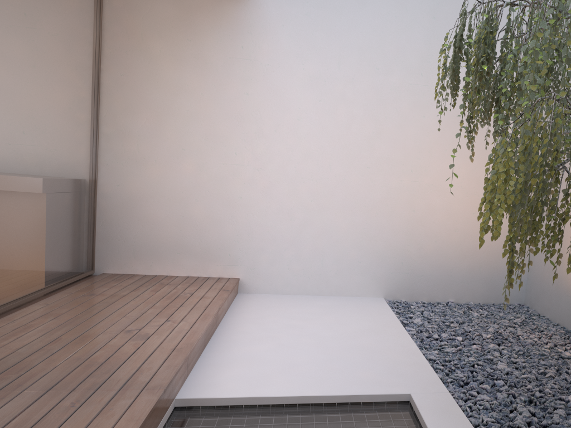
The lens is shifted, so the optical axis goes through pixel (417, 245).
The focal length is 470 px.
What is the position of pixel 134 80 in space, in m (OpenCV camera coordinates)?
(-2.30, -1.33, 3.76)

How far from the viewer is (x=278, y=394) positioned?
2.25m

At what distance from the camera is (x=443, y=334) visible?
3531 millimetres

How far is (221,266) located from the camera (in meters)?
4.10

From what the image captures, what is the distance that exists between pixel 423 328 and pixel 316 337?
3.02ft

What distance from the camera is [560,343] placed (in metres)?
3.58

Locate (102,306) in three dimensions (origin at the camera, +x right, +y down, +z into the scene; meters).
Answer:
(-1.99, 0.38, 2.97)

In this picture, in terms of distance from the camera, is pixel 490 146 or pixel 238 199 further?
pixel 490 146

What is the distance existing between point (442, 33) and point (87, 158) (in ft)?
10.2

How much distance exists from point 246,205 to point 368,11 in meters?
1.99

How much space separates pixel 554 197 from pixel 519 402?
1240mm

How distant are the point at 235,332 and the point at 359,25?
109 inches

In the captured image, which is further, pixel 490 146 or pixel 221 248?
pixel 490 146

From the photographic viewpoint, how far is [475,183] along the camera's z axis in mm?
4552

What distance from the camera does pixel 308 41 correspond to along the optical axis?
403 centimetres

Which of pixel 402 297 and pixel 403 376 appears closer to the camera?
pixel 403 376

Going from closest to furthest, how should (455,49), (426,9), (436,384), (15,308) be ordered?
(455,49) → (436,384) → (15,308) → (426,9)

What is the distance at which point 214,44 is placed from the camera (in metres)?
3.86

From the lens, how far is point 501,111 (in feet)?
7.94

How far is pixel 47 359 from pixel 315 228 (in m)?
2.37

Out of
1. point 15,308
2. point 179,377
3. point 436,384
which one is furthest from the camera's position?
point 15,308

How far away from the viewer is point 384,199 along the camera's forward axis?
4.36 metres

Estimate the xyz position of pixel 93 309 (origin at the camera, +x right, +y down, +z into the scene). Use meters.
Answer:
(-1.99, 0.39, 2.89)
